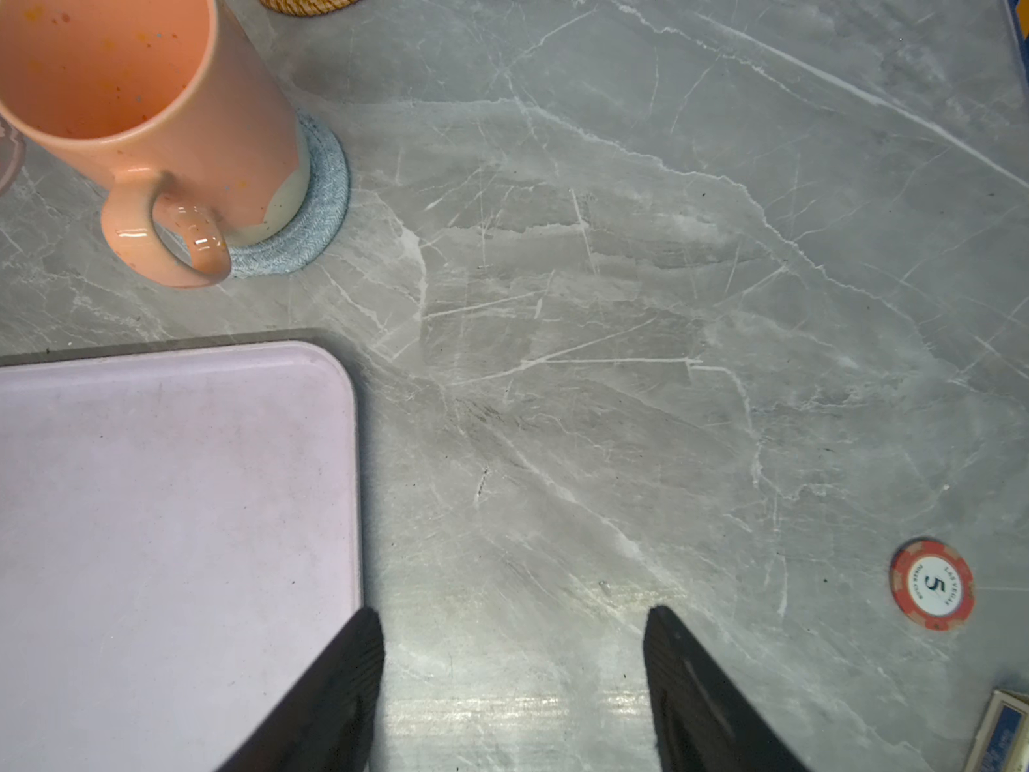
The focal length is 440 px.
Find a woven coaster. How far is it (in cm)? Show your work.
Pixel: (320, 203)
Endpoints: (264, 275), (336, 137)
Apparent span = sqrt((336 - 264)^2 + (275 - 137)^2) = 156 px
Real span ≈ 8.8 cm
Depth = focal length * real span / apparent span = 440 * 8.8 / 156 = 24.8 cm
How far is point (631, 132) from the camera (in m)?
0.265
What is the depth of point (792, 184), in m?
0.258
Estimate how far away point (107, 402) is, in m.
0.239
